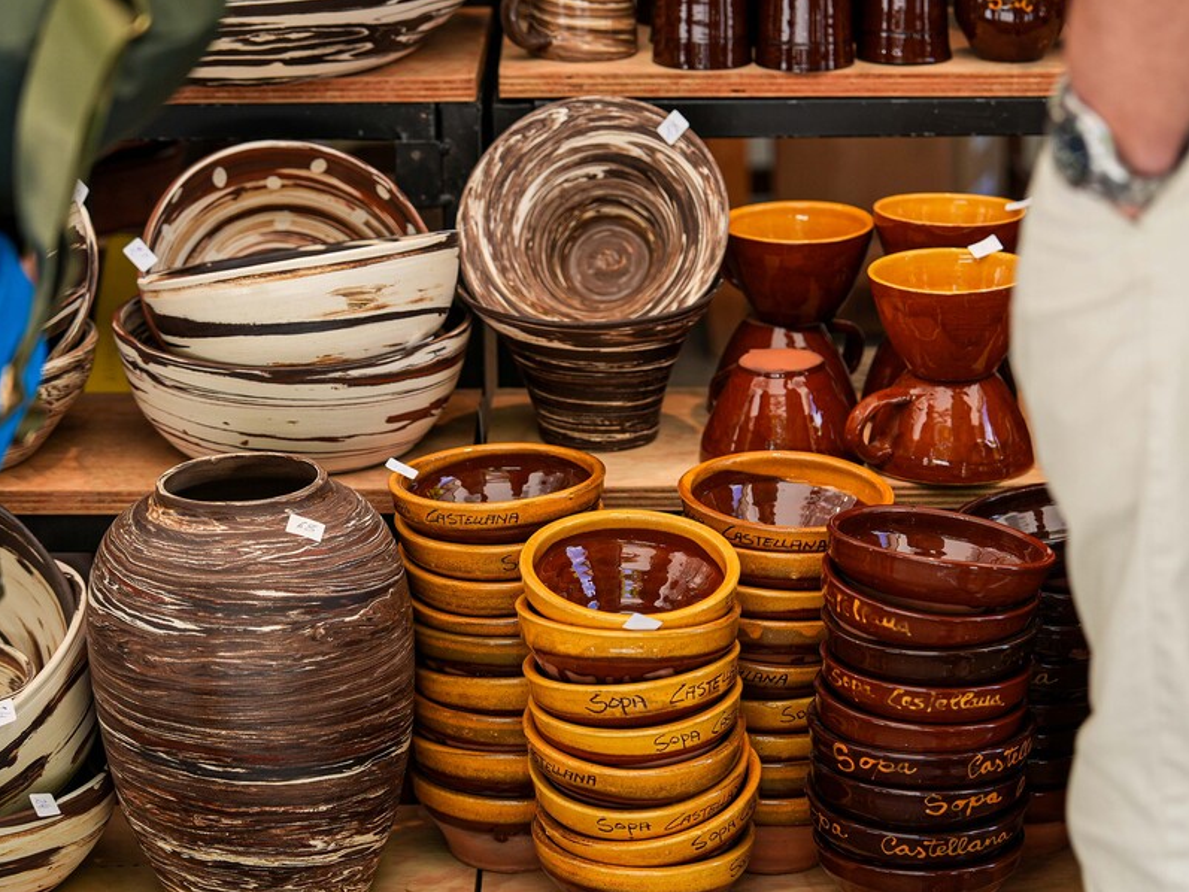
Tell me the distance from the viewpoint to the brown glazed mug located at (777, 406). 1.96 m or so.
Length of the wide ceramic bowl located at (294, 397)? Looks like 0.21 m.
What is the maximum extent of the brown glazed ceramic bowl located at (915, 801)? Maybe 0.12 m.
Planning a pinch grasp: is the brown glazed mug located at (777, 406) narrower than the 0.19 m finger gap? Write 1 for yes and 0 for no. 1
